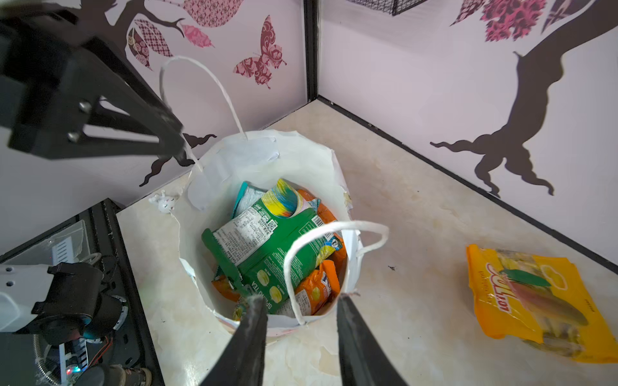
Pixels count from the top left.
**The green packet — depth? Answer in inches. A rough figure will do.**
11

**Find a yellow snack packet. Give the pixel, then the depth in inches.**
column 525, row 301, 13 inches

**Depth check: which is nearer the camera, pixel column 70, row 87 or pixel column 179, row 271?**
pixel column 70, row 87

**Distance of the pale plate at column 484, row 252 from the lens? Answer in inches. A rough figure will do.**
no pale plate visible

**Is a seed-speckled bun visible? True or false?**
false

